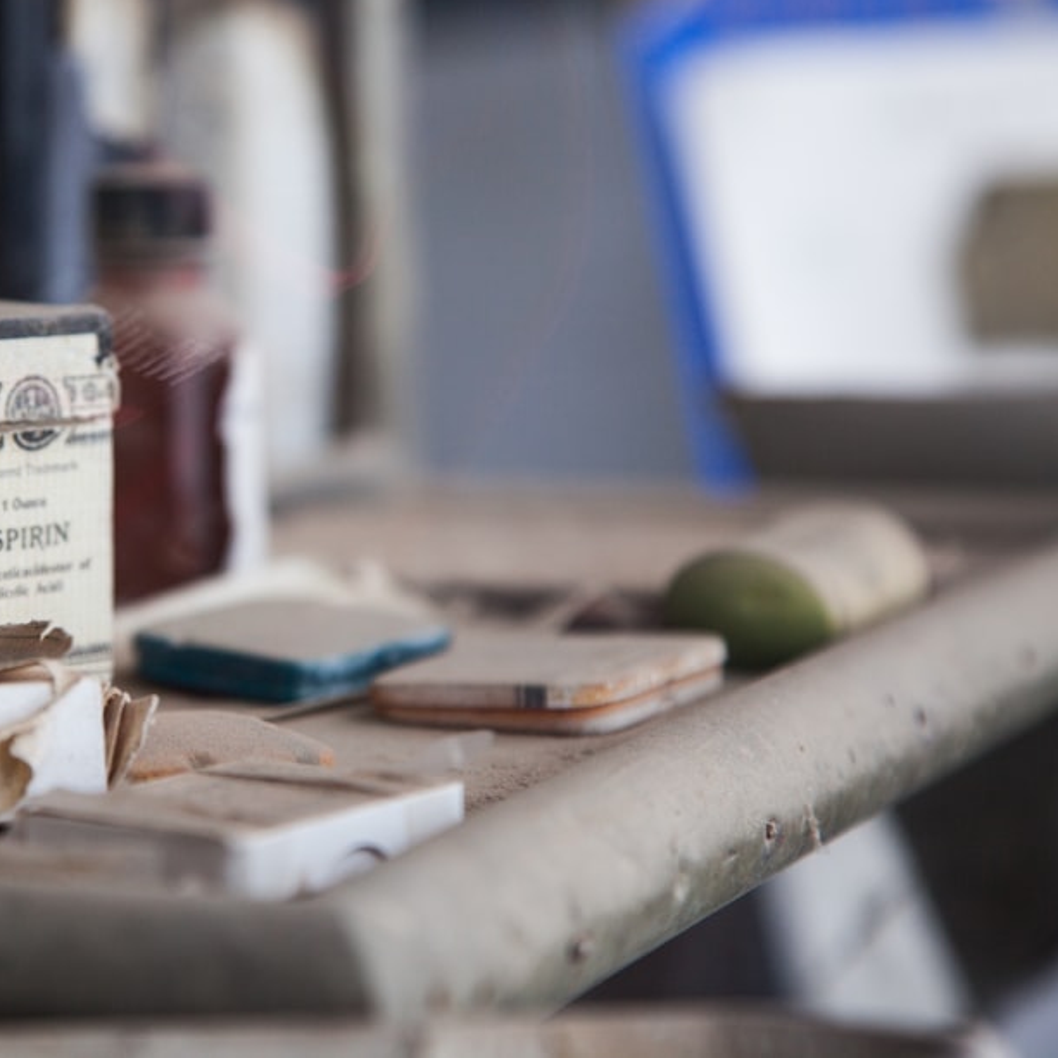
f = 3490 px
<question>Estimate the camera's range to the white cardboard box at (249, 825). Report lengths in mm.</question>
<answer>That's 594 millimeters.</answer>
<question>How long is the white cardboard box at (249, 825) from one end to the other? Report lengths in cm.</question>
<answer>I'd say 7.7 centimeters.</answer>
